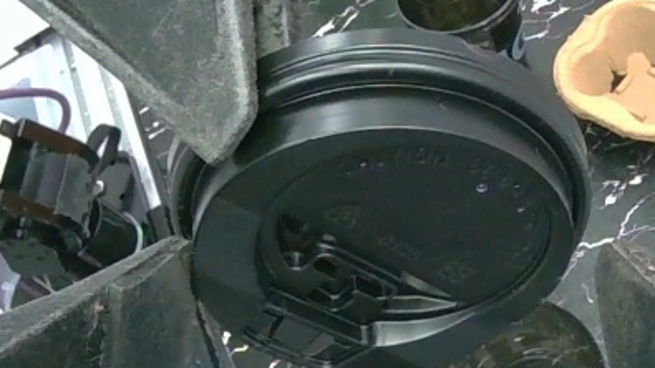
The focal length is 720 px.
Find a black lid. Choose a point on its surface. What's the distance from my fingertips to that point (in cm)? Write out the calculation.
Where the fingertips would meet: pixel (392, 253), depth ≈ 14.9 cm
Black lid: pixel (387, 214), depth ≈ 13.5 cm
Ahead = object depth - fingertip depth = 13.5 - 14.9 = -1.4 cm
Right of the fingertips ≈ 0.0 cm
Down from the fingertips ≈ -0.9 cm
Straight-line distance = √(ahead² + right² + down²) = √((-1.4)² + 0.0² + (-0.9)²) = 1.7 cm
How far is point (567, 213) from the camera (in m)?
0.137
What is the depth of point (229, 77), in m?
0.123
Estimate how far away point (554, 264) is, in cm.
14.9
